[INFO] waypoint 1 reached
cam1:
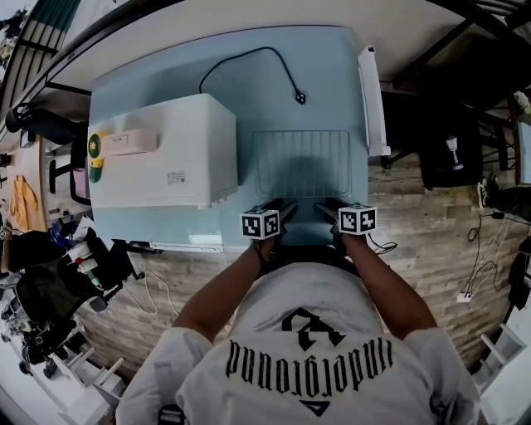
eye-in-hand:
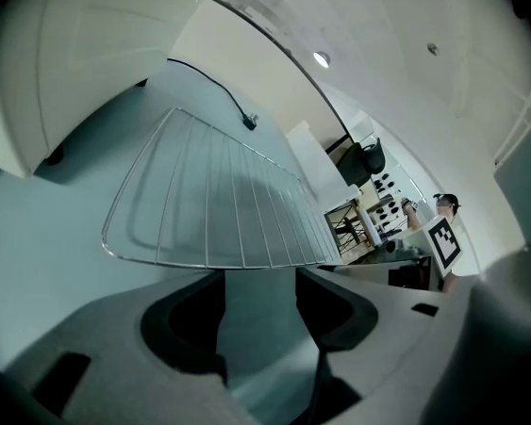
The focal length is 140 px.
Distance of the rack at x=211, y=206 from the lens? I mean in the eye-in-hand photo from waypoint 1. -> Roughly 0.14 m.
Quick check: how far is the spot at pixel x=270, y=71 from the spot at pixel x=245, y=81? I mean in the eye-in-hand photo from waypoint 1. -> The distance is about 0.11 m.
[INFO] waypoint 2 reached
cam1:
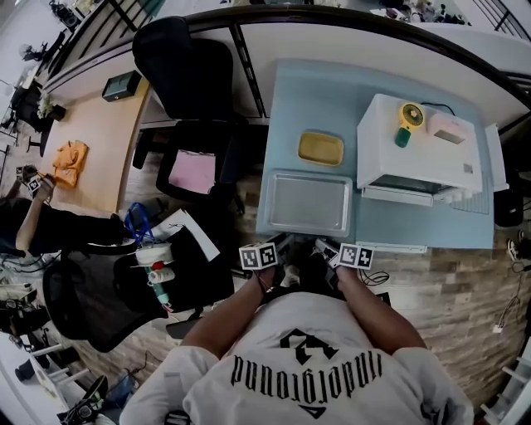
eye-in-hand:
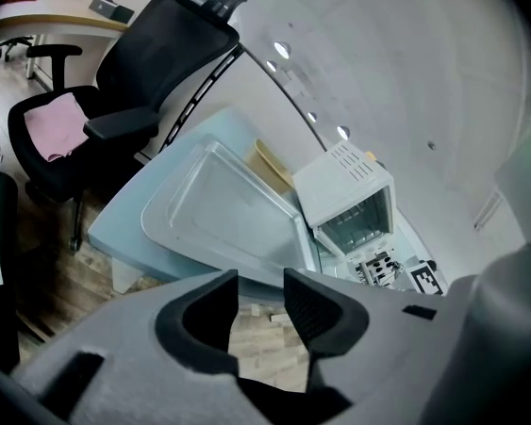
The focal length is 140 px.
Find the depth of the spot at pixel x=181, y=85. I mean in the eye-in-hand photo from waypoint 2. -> About 0.49 m.
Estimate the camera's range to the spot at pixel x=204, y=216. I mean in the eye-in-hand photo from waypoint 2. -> It's roughly 0.17 m from the lens.
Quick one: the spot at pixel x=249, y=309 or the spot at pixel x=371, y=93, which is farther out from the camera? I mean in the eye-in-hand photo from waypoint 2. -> the spot at pixel x=371, y=93
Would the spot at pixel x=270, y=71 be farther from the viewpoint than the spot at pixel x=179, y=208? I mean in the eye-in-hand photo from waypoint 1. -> yes
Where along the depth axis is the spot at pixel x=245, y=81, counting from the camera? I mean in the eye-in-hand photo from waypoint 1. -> Approximately 0.43 m.
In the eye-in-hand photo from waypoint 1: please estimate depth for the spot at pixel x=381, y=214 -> Its depth is about 3.58 m.
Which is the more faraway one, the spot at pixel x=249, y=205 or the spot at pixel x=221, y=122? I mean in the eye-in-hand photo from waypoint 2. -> I'd go with the spot at pixel x=221, y=122.
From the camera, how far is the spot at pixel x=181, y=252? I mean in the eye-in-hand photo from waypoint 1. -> Somewhere near 0.10 m.
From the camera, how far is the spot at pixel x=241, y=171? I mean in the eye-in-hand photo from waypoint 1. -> Somewhere near 0.20 m.
